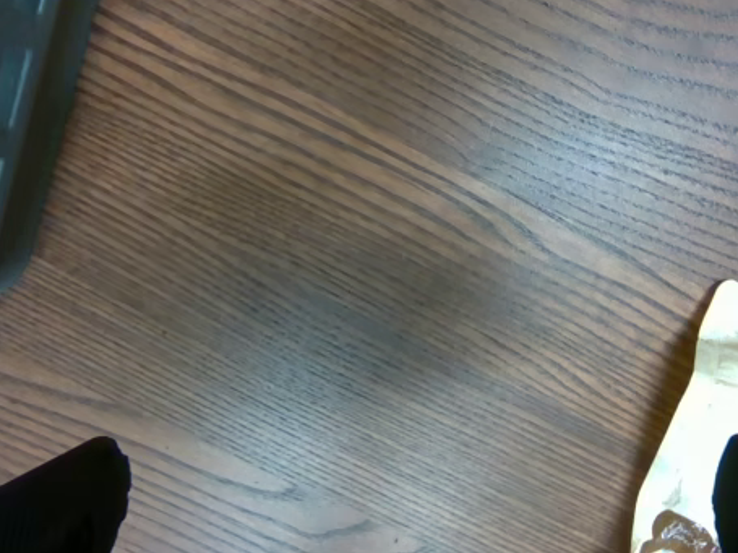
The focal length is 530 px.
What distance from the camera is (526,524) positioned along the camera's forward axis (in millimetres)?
238

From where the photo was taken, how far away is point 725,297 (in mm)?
206

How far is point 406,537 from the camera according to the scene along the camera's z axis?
246 millimetres

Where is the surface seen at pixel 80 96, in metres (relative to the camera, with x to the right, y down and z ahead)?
(-0.115, -0.072, 0.218)

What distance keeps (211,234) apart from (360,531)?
153 mm

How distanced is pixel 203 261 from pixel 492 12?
0.152 meters

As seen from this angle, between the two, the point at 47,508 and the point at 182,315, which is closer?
the point at 47,508

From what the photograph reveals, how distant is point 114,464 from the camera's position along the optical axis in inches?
3.79

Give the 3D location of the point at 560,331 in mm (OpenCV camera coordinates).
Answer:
(81, 23, 217)

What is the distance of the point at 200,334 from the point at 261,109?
9.9 cm

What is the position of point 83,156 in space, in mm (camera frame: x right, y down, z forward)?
(-116, -49, 223)

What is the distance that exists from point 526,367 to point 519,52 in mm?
127

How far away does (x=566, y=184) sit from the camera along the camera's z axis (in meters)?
0.204

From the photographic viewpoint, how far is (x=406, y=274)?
21.9cm

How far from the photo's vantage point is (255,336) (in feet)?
0.761

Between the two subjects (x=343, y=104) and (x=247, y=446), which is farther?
(x=247, y=446)

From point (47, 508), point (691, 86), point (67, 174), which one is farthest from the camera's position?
point (67, 174)

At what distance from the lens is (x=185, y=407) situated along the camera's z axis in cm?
24.4

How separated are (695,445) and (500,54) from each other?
163mm

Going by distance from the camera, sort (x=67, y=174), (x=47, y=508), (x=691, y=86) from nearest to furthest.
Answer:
(x=47, y=508) → (x=691, y=86) → (x=67, y=174)

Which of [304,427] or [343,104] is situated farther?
[304,427]

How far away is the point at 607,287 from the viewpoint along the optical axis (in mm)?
211

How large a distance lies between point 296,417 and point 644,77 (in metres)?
0.201
